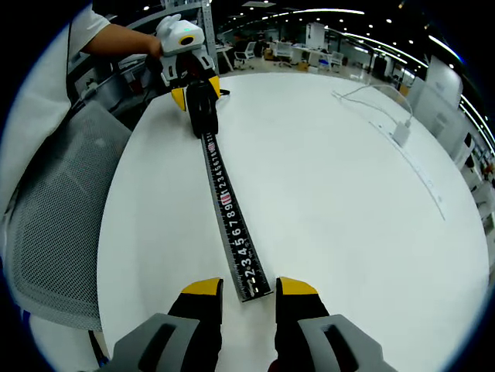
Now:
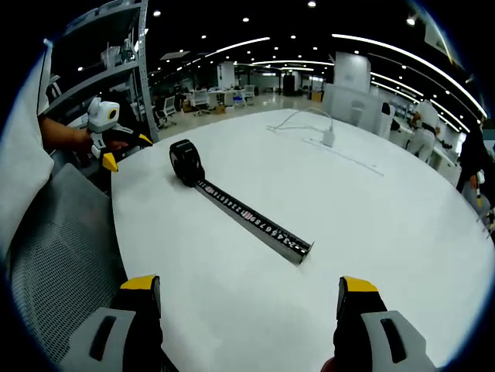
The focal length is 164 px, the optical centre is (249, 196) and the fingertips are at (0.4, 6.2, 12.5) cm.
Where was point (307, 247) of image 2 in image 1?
[264, 288]
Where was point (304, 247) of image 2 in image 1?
[260, 285]
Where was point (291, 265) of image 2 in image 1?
[236, 299]
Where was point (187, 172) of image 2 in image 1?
[197, 119]
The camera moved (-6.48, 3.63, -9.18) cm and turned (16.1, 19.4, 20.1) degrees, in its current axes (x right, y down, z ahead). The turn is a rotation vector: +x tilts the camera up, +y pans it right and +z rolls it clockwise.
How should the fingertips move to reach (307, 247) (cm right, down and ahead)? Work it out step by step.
In image 1: (264, 288)
Lens distortion: significant, but it mostly cancels in the depth
With the camera's turn undone = (264, 288) rotated by (-16.1, -19.4, -20.1) degrees = (253, 356)
Parallax in y = 356 - 247 = 109 px
Pixels from centre = 356 - 196 = 160 px
Depth = (focal length * move down - pixels from centre * move ahead) / parallax = (164 * 3.63 - 160 * (-9.18)) / 109 = (595.32 - (-1468.8)) / 109 = 2064.12 / 109 = 18.9 cm
Right of the camera ≈ 7.2 cm
Down from the camera ≈ 6.3 cm
Offset = (right, down, depth) - fingertips = (7.2, 6.3, 18.9) - (0.4, 6.2, 12.5) = (6.8, 0.1, 6.4) cm
If I closed now, would that point be between the fingertips? no
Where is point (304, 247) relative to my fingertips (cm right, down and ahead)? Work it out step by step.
In image 1: (260, 285)
Lens distortion: significant, but it mostly cancels in the depth
With the camera's turn undone = (260, 285) rotated by (-16.1, -19.4, -20.1) degrees = (247, 355)
Parallax in y = 355 - 247 = 108 px
Pixels from centre = 355 - 196 = 159 px
Depth = (focal length * move down - pixels from centre * move ahead) / parallax = (164 * 3.63 - 159 * (-9.18)) / 108 = (595.32 - (-1459.62)) / 108 = 2054.94 / 108 = 19.0 cm
Right of the camera ≈ 6.8 cm
Down from the camera ≈ 6.3 cm
Offset = (right, down, depth) - fingertips = (6.8, 6.3, 19.0) - (0.4, 6.2, 12.5) = (6.4, 0.1, 6.5) cm
If I closed now, would that point be between the fingertips? no
